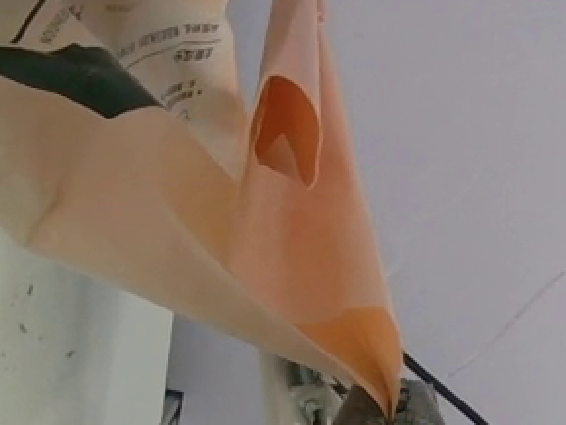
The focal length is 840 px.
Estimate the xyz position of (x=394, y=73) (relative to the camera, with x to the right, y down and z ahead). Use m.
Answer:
(0.090, -0.108, 0.670)

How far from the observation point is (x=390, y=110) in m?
0.675

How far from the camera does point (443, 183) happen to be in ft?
2.231

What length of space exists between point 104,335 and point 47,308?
9.8 centimetres

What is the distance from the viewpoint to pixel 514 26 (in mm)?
658

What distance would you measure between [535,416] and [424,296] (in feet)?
0.486

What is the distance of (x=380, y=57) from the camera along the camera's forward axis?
0.669 metres

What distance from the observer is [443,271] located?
69.1cm

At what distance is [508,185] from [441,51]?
0.119 m

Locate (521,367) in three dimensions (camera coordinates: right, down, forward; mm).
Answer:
(206, 133, 697)

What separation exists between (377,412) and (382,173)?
0.569 meters

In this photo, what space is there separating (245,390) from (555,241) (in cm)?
29.3

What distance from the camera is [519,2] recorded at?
65.5cm

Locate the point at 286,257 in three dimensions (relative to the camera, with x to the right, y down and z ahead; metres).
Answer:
(0.001, 0.007, 0.124)

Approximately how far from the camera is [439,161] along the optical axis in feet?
2.223

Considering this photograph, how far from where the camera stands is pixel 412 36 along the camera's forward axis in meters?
0.665

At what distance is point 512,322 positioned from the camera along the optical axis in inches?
27.25
